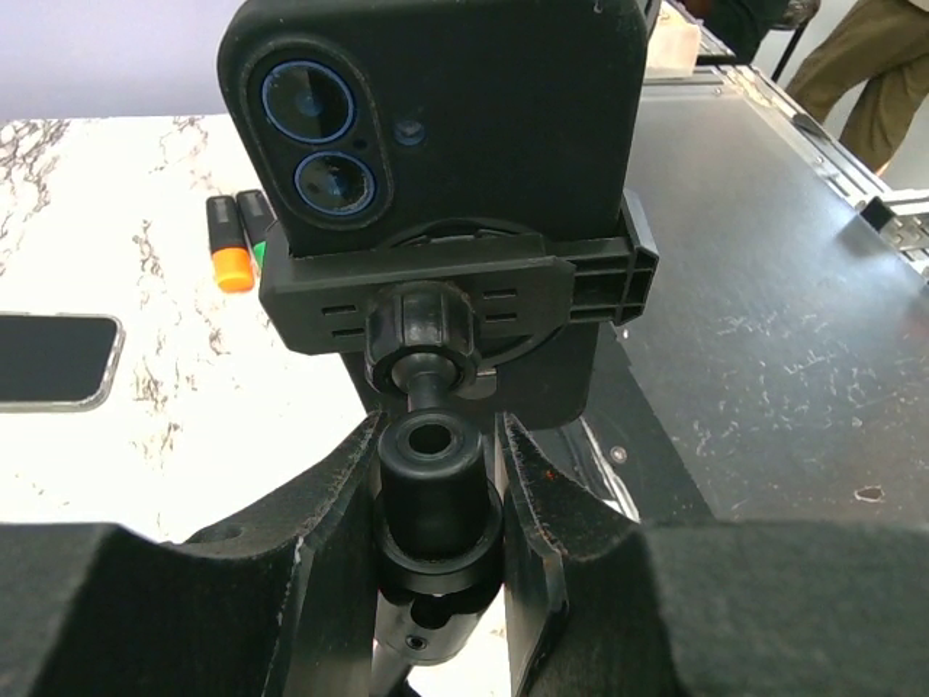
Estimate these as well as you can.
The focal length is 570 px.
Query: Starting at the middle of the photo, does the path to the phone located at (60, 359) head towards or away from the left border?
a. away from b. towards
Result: b.
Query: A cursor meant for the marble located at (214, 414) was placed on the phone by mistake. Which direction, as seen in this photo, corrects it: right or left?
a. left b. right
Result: b.
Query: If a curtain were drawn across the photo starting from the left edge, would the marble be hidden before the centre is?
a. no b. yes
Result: b.
